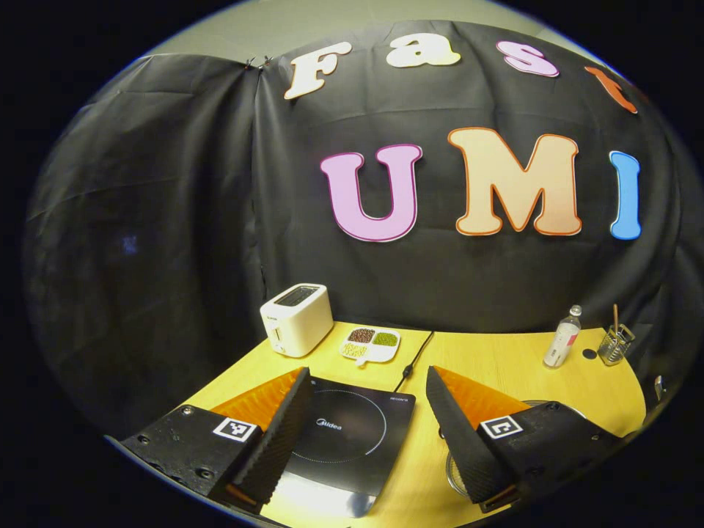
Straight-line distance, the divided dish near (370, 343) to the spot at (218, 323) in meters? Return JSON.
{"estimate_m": 0.492}
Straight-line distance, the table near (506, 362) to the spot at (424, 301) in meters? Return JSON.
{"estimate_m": 0.315}
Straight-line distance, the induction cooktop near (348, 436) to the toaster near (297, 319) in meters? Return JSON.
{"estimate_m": 0.342}
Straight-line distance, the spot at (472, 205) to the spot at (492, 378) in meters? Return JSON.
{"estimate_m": 0.475}
